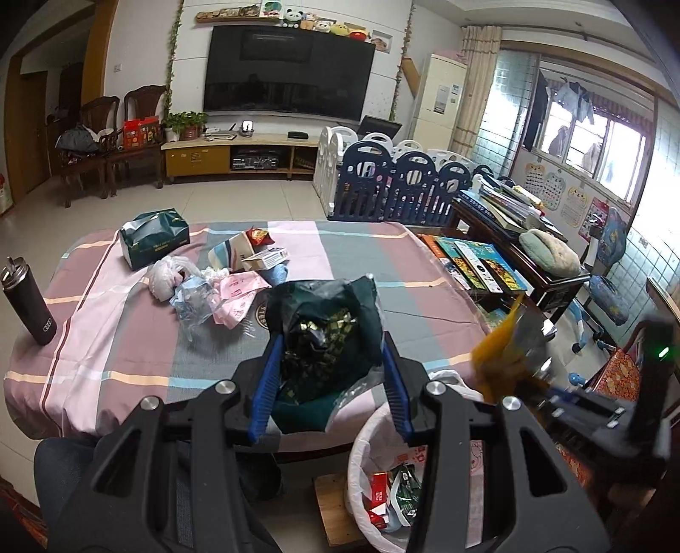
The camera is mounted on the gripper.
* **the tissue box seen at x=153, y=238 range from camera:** 465 mm
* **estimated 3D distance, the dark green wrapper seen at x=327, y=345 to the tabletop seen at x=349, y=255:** 528 mm
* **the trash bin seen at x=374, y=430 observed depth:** 289 mm
